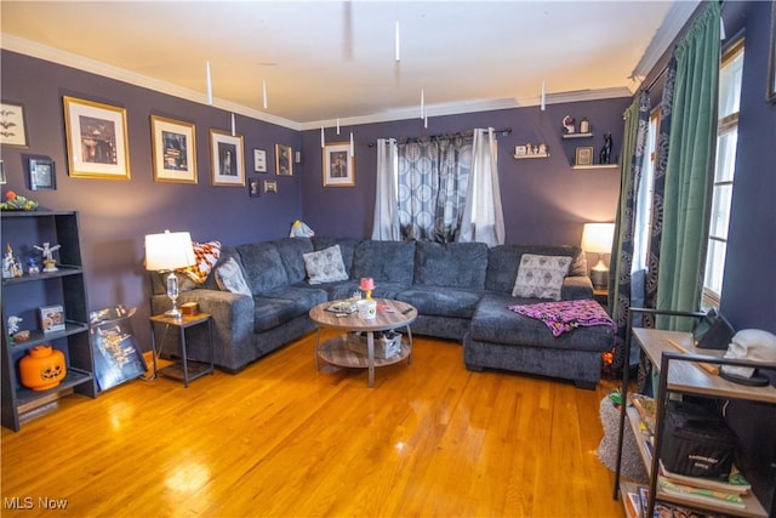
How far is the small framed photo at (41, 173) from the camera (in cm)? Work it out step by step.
Opposite edges: (41, 157), (41, 190)
Real size ≈ 21.8 cm
Size in the image = 190 - 157 = 33 px
Focal length ≈ 400 px
Depth = focal length × real size / size in the image = 400 × 21.8 / 33 = 264.2 cm
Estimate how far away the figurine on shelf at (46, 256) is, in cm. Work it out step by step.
Opposite edges: (47, 242), (47, 272)
Real size ≈ 19.1 cm
Size in the image = 272 - 242 = 30 px
Depth = focal length × real size / size in the image = 400 × 19.1 / 30 = 254.7 cm
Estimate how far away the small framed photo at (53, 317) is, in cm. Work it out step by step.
Opposite edges: (51, 305), (54, 332)
Real size ≈ 17.6 cm
Size in the image = √((54 - 51)² + (332 - 305)²) = 27 px
Depth = focal length × real size / size in the image = 400 × 17.6 / 27 = 260.7 cm
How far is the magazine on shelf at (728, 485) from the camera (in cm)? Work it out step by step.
Opposite edges: (660, 471), (750, 484)
Real size ≈ 29.1 cm
Size in the image = √((750 - 660)² + (484 - 471)²) = 91 px
Depth = focal length × real size / size in the image = 400 × 29.1 / 91 = 127.9 cm
